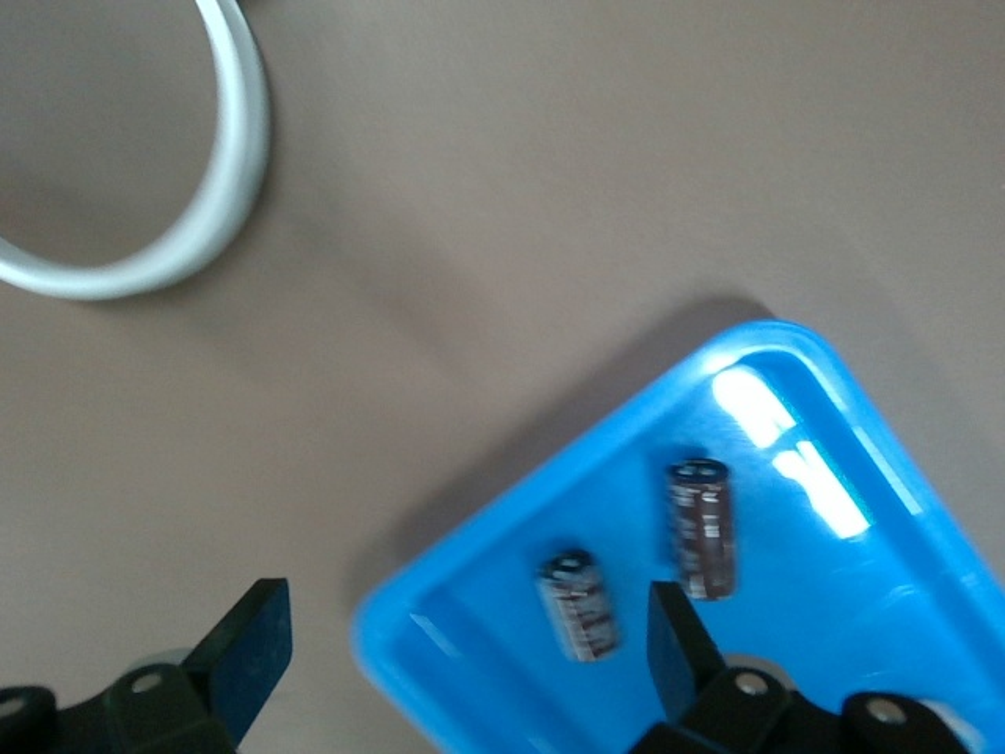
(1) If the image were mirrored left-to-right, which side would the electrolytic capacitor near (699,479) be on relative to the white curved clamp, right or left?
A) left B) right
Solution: A) left
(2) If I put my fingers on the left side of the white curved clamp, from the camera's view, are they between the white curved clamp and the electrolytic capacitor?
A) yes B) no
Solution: B) no
